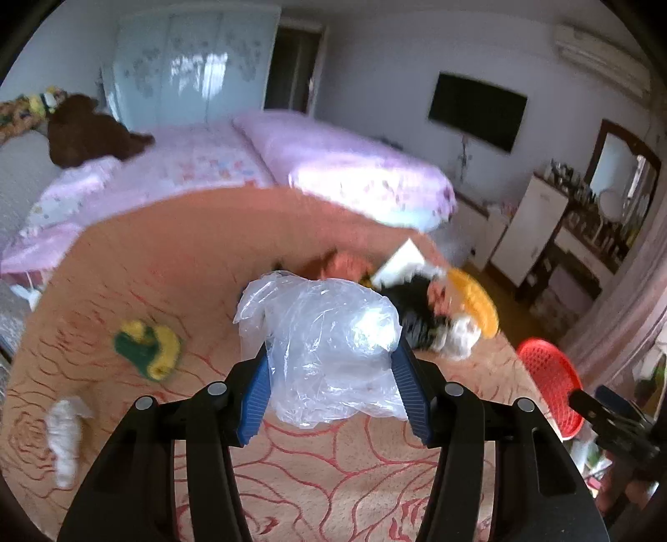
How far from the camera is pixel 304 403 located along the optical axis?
0.111 m

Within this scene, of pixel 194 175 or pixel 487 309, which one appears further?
pixel 194 175

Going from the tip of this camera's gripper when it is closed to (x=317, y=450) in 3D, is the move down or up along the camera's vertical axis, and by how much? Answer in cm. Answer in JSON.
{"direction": "down", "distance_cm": 9.0}

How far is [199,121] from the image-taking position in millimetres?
2656

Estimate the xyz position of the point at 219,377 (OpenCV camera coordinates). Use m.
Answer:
(-0.091, 0.079, 0.181)

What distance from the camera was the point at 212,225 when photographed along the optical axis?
341 millimetres

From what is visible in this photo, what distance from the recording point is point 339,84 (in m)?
3.058

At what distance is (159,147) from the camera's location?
44.40 inches

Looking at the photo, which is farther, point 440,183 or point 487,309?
point 440,183

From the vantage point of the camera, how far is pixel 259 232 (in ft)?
1.147

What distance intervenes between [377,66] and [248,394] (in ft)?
11.631

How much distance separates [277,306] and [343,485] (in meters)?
0.138

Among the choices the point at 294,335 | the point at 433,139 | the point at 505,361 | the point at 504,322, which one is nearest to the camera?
the point at 294,335

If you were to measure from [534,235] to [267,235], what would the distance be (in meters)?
1.603

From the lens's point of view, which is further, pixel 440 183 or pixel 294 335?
pixel 440 183

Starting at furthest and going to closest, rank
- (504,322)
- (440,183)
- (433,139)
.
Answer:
1. (433,139)
2. (504,322)
3. (440,183)

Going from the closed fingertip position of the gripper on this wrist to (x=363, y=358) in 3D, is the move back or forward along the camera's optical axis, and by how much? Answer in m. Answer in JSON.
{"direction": "back", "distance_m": 0.023}

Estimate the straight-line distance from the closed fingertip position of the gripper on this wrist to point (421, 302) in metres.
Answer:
0.112

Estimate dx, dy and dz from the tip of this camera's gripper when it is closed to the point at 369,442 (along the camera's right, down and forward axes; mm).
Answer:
(28, 91, 37)

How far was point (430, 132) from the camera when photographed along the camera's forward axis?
2101 millimetres

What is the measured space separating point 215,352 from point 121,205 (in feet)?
2.479

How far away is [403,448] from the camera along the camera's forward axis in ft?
0.544

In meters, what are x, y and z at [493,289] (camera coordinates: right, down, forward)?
(1.057, 0.077, 1.463)

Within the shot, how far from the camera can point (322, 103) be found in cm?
352.2

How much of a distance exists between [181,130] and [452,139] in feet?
7.696

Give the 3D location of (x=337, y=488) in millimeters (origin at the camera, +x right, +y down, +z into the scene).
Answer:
(3, 146, 134)
